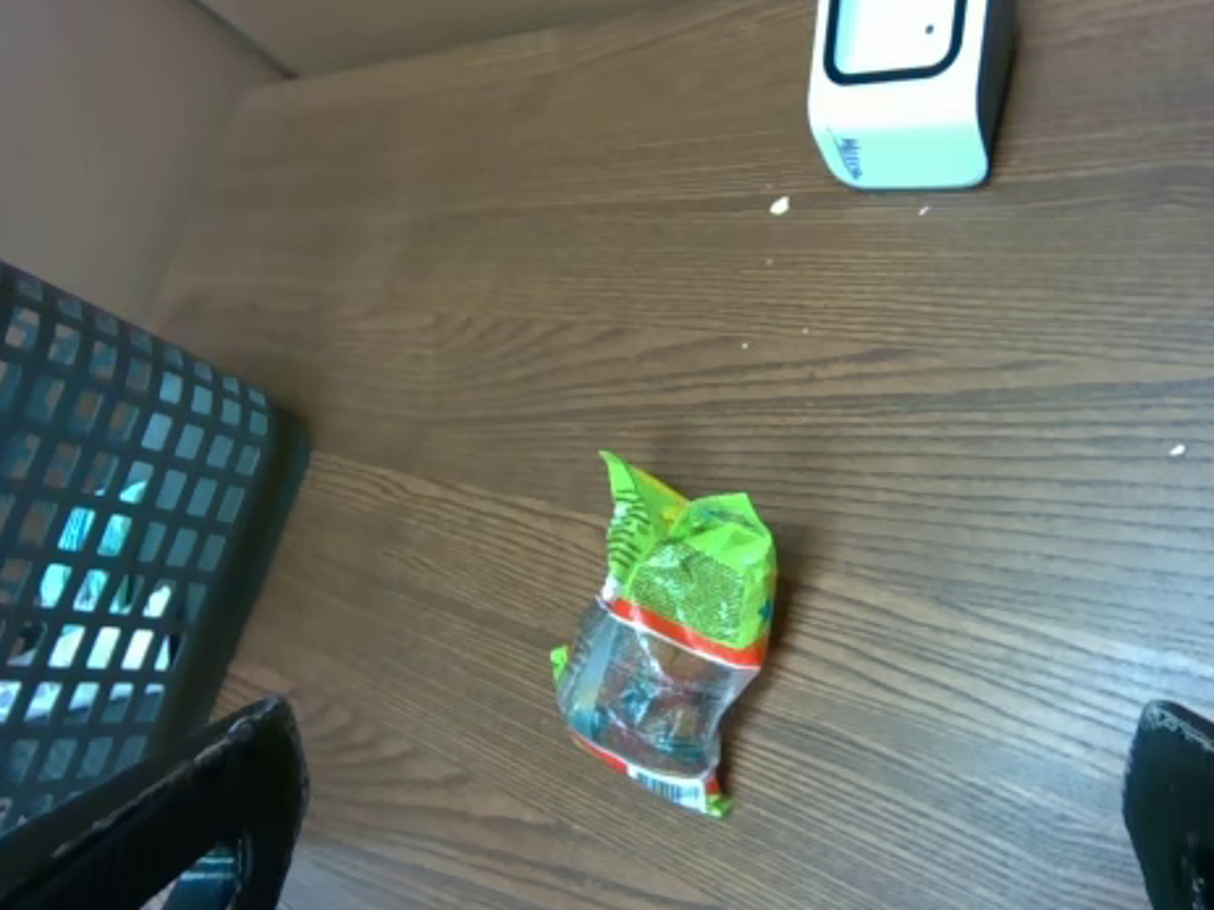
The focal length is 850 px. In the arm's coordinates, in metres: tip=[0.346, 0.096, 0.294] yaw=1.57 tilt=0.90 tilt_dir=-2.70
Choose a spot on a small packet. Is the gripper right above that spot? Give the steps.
Small packet: at (662, 659)
Going straight down, the gripper lands at: (1068, 750)
Gap right in the picture ≈ -0.171 m
Gap up in the picture ≈ 0.040 m
Picture right, in the arm's axes = (cos(yaw), sin(yaw)) = (cos(1.57), sin(1.57)) = (0.001, 1.000)
Picture up, in the arm's axes = (-sin(yaw), cos(yaw)) = (-1.000, 0.001)
Move = gap right · picture right + gap up · picture up = -0.171 · (0.001, 1.000) + 0.040 · (-1.000, 0.001) = (-0.040, -0.171) m
Target = tip + move = (0.346, 0.096) + (-0.040, -0.171) = (0.306, -0.075) m
Length of the move = √((-0.040)² + (-0.171)²) = 0.176 m
Lined up (within 0.02 m)? 0.176 ≥ 0.02, so no
